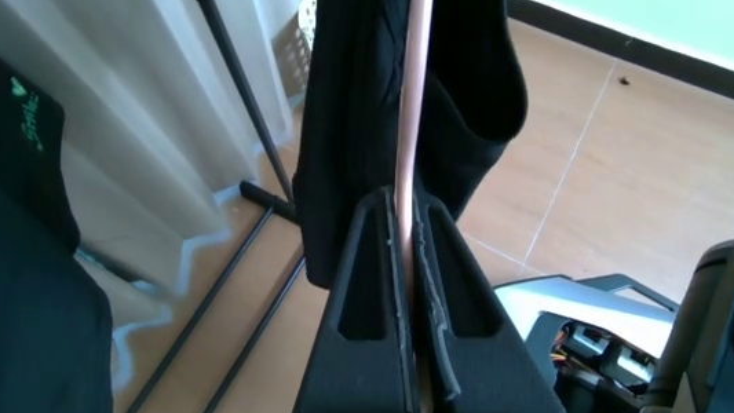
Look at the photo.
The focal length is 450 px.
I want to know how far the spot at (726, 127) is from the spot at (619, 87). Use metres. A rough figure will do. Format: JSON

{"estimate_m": 0.3}

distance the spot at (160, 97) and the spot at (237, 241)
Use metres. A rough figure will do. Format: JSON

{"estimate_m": 0.5}

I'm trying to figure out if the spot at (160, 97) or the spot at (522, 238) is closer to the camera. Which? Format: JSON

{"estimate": "spot at (160, 97)"}

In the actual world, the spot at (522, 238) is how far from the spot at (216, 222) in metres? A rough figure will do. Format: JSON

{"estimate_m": 0.9}

